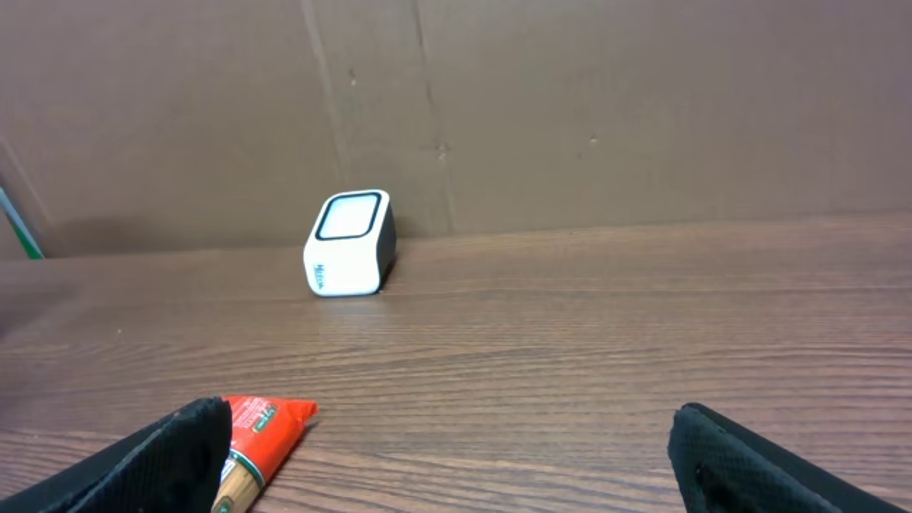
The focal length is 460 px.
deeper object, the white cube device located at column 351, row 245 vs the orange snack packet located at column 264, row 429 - The white cube device.
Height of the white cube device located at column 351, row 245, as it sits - 8.6 centimetres.
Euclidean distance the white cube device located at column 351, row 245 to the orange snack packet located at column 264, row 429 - 23.9 centimetres.
